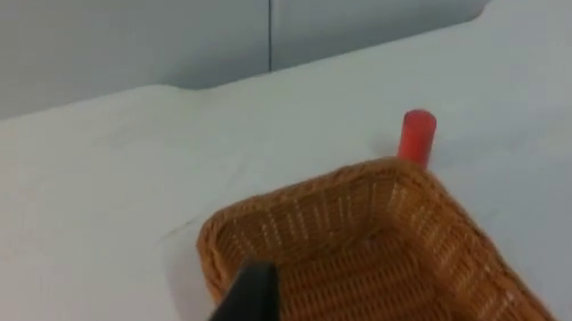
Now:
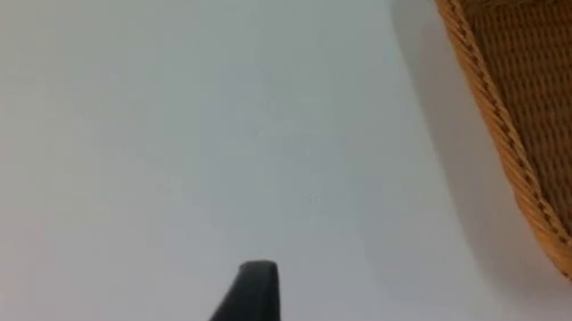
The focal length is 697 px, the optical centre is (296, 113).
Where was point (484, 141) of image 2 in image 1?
out of view
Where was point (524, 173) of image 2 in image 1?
out of view
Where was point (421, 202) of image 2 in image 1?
out of view
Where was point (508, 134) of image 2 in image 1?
out of view
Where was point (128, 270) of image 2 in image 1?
out of view
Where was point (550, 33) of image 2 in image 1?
[334, 291]
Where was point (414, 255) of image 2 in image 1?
out of view
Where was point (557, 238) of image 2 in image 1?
out of view
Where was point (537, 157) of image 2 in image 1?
out of view
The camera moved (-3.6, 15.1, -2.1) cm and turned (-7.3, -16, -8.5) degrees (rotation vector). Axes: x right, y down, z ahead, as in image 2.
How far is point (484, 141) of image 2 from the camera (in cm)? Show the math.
Same point in image 1: out of view, so can't triangulate
Depth by eye ≈ 50.5 cm
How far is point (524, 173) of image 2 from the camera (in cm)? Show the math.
Same point in image 1: out of view, so can't triangulate
Depth by eye ≈ 41.9 cm
